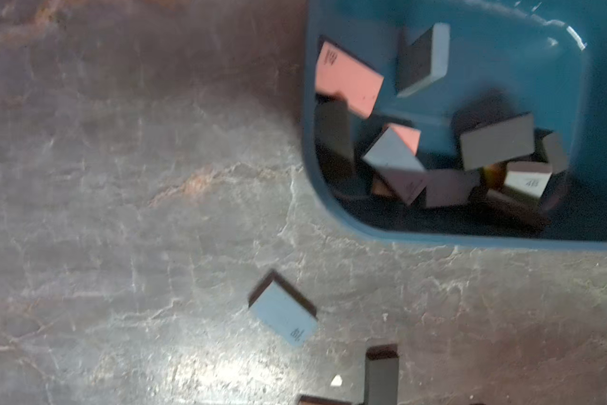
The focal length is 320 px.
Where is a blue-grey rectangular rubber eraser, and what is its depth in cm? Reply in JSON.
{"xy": [275, 308], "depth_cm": 21.7}
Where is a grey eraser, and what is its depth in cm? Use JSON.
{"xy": [424, 56], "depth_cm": 18.4}
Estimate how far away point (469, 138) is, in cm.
21.5
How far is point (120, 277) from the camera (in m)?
0.202
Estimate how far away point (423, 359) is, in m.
0.261
